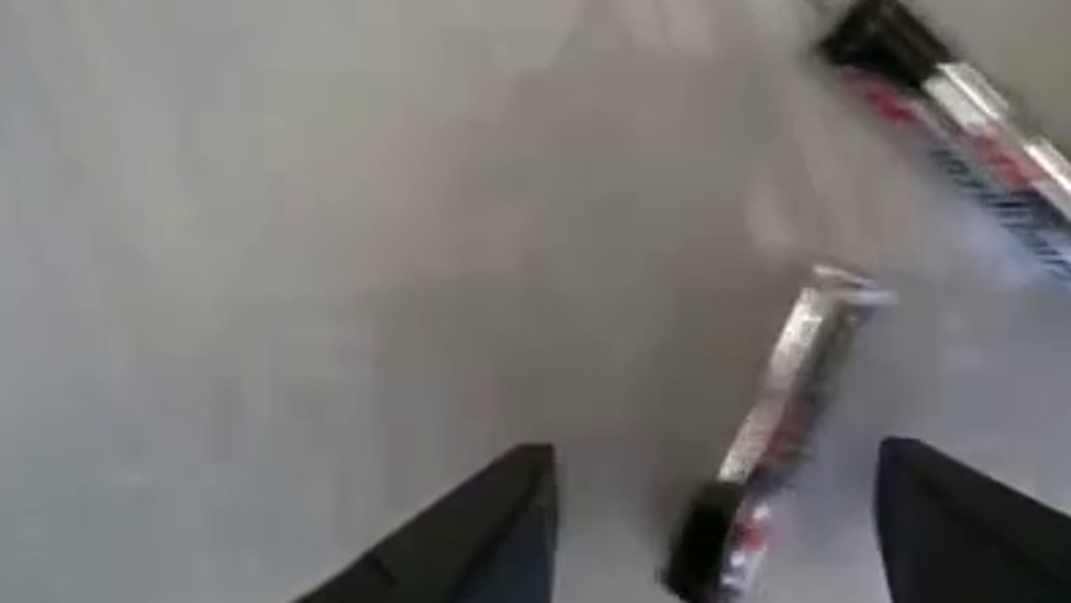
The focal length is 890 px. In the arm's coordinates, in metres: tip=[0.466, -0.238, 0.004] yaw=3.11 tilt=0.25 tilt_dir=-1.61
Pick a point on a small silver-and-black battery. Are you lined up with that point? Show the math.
Small silver-and-black battery: at (760, 445)
Where the gripper would land: (719, 489)
Offset right in the picture ≈ 0.005 m
Offset up in the picture ≈ 0.006 m
Picture right, in the arm's axes = (cos(yaw), sin(yaw)) = (cos(3.11), sin(3.11)) = (-1.000, 0.032)
Picture up, in the arm's axes = (-sin(yaw), cos(yaw)) = (-0.032, -1.000)
Move = offset right × picture right + offset up × picture up = 0.005 × (-1.000, 0.032) + 0.006 × (-0.032, -1.000) = (-0.005, -0.006) m
Target = tip + move = (0.466, -0.238) + (-0.005, -0.006) = (0.461, -0.244) m
Distance to move = √((-0.005)² + (-0.006)²) = 0.008 m
Lined up (within 0.02 m)? 0.008 < 0.02, so yes
